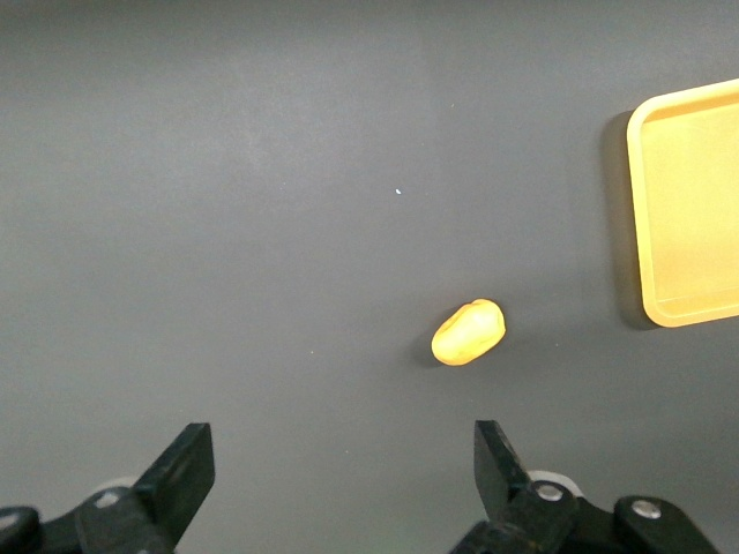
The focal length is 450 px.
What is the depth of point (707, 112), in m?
0.503
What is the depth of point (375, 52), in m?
0.501
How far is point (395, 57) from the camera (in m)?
0.502
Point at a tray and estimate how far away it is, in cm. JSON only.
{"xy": [684, 133], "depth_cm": 50.8}
